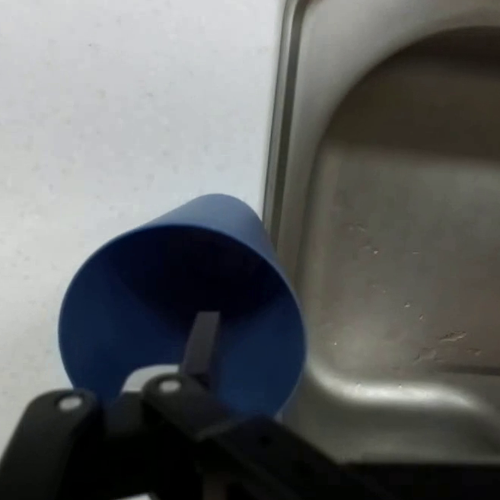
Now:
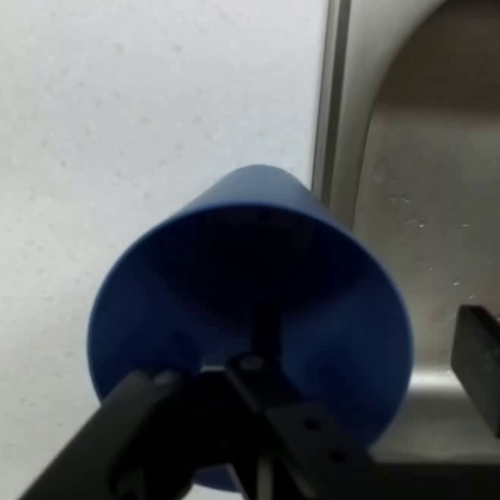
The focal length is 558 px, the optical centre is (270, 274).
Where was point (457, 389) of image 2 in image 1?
[413, 402]
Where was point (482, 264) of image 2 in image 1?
[431, 288]
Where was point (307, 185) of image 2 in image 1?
[258, 213]
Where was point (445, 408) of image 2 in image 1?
[398, 419]
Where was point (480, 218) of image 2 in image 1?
[429, 247]
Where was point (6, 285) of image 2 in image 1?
out of view
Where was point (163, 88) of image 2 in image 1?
[138, 127]
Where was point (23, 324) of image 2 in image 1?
[9, 324]
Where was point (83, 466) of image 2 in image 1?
on the gripper
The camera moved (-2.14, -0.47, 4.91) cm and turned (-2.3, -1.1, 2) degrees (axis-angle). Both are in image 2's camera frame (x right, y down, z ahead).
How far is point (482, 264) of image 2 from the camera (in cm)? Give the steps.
Match in image 1: (431, 288)
Lens distortion: small
With the camera's turn undone = (431, 288) rotated by (2.3, 1.1, -2) degrees = (443, 260)
Disparity in x = 443 − 482 = -39 px
Pixels from centre = 443 − 270 = 173 px
Depth = (focal length × move right − pixels from centre × move ahead) / disparity = (558 × (-2.14) − 173 × 4.91) / (-39) = (-1194.12 − 849.43) / (-39) = -2043.55 / (-39) = 52.4 cm
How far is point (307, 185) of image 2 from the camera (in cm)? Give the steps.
Match in image 1: (258, 213)
Lens distortion: small
With the camera's turn undone = (258, 213) rotated by (2.3, 1.1, -2) degrees = (266, 191)
Disparity in x = 266 − 307 = -41 px
Pixels from centre = 266 − 270 = -4 px
Depth = (focal length × move right − pixels from centre × move ahead) / disparity = (558 × (-2.14) − (-4) × 4.91) / (-41) = (-1194.12 − (-19.64)) / (-41) = -1174.48 / (-41) = 28.6 cm
